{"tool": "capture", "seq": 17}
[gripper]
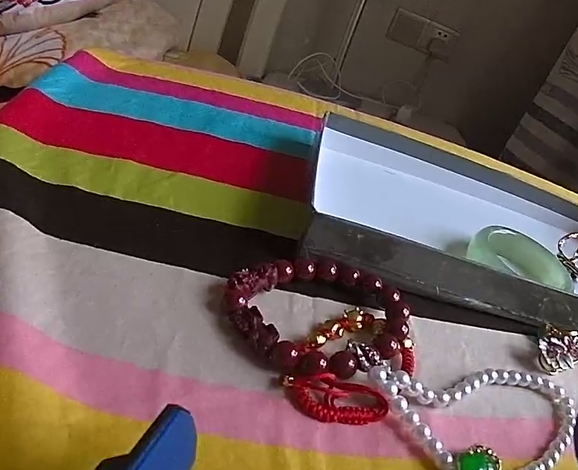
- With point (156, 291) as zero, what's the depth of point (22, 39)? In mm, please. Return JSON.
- {"value_mm": 504}
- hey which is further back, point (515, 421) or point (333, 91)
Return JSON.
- {"value": "point (333, 91)"}
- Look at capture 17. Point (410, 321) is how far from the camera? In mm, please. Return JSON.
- {"value_mm": 226}
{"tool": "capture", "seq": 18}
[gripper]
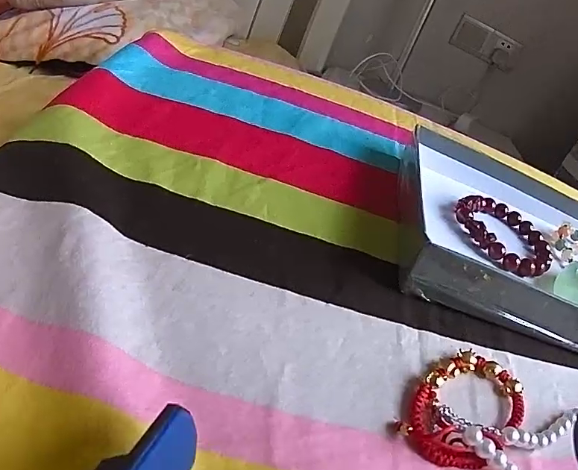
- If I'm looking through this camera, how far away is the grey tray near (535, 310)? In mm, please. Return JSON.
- {"value_mm": 209}
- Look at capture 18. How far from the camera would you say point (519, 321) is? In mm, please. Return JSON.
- {"value_mm": 216}
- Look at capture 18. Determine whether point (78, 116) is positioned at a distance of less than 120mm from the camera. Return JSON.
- {"value": false}
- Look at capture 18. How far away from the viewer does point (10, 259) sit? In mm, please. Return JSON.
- {"value_mm": 170}
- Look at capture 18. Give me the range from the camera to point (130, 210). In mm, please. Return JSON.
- {"value_mm": 218}
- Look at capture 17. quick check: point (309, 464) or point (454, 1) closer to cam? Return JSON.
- {"value": "point (309, 464)"}
